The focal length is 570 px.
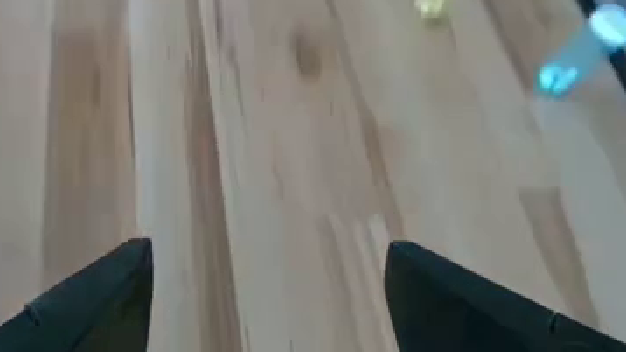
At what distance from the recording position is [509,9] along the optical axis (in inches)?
18.00

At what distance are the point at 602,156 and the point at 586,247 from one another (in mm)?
78

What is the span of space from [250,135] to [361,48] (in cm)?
11.1

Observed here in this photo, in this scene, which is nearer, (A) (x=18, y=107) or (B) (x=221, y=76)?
(A) (x=18, y=107)

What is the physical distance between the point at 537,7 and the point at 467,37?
8.8 centimetres

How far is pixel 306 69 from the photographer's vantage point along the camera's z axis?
35.4 centimetres

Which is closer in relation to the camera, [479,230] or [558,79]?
[479,230]

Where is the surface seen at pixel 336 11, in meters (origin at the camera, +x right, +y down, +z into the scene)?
(0.015, -0.112, 0.389)

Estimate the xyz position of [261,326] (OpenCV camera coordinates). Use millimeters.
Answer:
(-25, 70, 264)

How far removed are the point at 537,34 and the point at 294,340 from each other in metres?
0.315

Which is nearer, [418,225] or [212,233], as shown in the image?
[212,233]

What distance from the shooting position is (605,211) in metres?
0.383

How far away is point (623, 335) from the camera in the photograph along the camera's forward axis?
339 mm

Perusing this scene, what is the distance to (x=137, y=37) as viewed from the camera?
319mm

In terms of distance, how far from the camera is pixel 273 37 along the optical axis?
35.7 centimetres

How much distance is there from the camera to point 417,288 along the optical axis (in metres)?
0.097

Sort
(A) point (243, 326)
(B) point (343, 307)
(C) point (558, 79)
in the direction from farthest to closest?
(C) point (558, 79) → (B) point (343, 307) → (A) point (243, 326)

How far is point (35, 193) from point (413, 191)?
205 mm

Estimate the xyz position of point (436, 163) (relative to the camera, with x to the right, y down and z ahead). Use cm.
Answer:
(7.2, -0.7, 35.3)

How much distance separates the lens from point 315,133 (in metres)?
0.332

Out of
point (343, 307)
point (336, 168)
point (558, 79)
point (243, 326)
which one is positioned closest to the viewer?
point (243, 326)

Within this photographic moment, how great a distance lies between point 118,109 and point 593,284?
286 millimetres

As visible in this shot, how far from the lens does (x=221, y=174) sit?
0.296m
